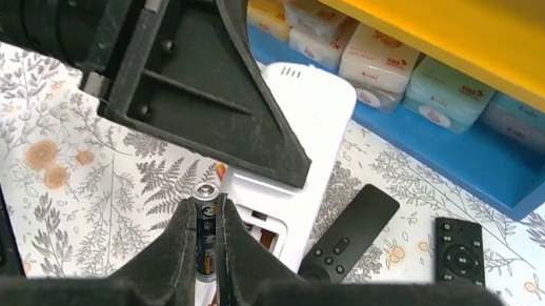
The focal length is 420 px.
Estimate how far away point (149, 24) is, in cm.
17.0
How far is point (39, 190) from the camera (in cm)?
46.2
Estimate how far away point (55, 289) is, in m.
0.034
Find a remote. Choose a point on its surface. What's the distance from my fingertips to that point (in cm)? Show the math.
Where the fingertips would meet: at (208, 209), depth ≈ 14.9 cm
Remote: at (352, 232), depth ≈ 38.3 cm
Ahead = object depth − fingertip depth = 38.3 − 14.9 = 23.4 cm
Right of the fingertips ≈ 13.2 cm
Down from the fingertips ≈ 5.2 cm
Straight-line distance = √(ahead² + right² + down²) = √(23.4² + 13.2² + 5.2²) = 27.4 cm
